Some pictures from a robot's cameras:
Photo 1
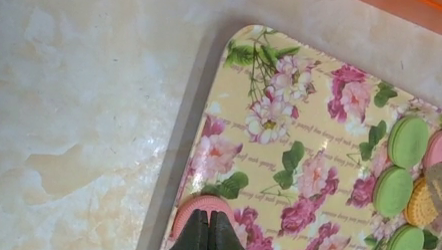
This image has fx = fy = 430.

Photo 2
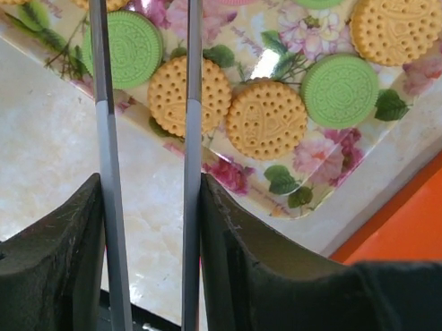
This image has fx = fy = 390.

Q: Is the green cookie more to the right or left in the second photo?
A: left
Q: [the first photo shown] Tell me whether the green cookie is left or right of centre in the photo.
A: right
